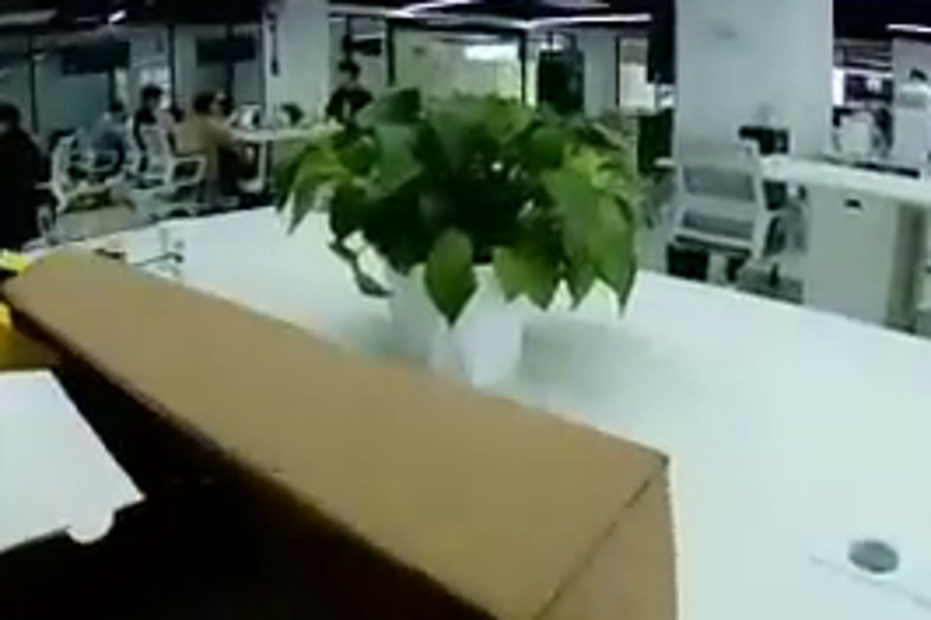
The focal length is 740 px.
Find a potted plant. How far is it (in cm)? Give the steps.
Pixel: (495, 204)
Endpoints: (379, 103), (561, 297)
Span in the image = √((561 - 379)² + (297 - 103)²) = 266 px
True span ≈ 25.5 cm
Distance from the camera = focal length × true span / span in the image = 740 × 25.5 / 266 = 70.9 cm
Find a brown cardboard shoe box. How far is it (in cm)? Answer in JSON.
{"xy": [246, 555], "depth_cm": 37.9}
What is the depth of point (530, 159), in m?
0.663
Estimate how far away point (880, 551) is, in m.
0.436
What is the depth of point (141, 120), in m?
5.800
